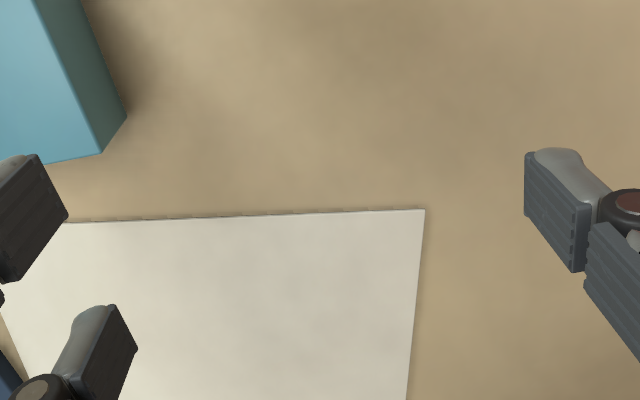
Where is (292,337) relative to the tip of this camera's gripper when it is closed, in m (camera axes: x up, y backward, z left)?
(-0.098, -0.244, 0.016)

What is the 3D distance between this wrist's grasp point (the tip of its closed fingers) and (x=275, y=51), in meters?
0.164

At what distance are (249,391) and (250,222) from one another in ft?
0.542

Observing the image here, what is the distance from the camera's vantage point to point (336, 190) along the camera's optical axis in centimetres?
33.8

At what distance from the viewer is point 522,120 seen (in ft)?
1.046

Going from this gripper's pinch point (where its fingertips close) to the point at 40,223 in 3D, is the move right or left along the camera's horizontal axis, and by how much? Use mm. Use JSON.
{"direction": "left", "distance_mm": 67}

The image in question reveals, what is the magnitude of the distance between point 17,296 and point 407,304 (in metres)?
0.277

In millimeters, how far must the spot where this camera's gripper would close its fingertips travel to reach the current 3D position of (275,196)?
185

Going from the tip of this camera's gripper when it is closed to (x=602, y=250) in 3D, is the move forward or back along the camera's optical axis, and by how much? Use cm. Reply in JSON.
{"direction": "back", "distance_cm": 4.4}

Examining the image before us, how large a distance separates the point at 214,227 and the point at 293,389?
0.168 meters

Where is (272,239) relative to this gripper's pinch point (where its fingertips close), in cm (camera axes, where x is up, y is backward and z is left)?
(-2.0, -19.7, 2.7)

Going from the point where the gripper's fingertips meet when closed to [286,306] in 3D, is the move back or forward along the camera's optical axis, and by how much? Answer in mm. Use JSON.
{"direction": "forward", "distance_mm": 228}

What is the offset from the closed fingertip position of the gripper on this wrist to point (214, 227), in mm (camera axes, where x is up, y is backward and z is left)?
(-12, -190, 65)

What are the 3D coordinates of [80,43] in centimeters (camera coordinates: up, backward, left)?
(7.8, -26.0, 11.9)

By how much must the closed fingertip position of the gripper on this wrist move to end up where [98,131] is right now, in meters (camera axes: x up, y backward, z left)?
(0.041, -0.108, 0.106)

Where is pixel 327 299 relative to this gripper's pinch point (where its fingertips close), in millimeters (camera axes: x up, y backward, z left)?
(-66, -227, -10)

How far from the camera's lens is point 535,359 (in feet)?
1.408

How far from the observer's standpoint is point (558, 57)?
11.81 inches

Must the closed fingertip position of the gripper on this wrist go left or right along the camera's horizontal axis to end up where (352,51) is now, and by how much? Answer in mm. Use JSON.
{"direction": "right", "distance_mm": 23}

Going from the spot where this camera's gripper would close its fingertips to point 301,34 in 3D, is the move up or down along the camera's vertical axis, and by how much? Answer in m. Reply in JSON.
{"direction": "up", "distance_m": 0.097}
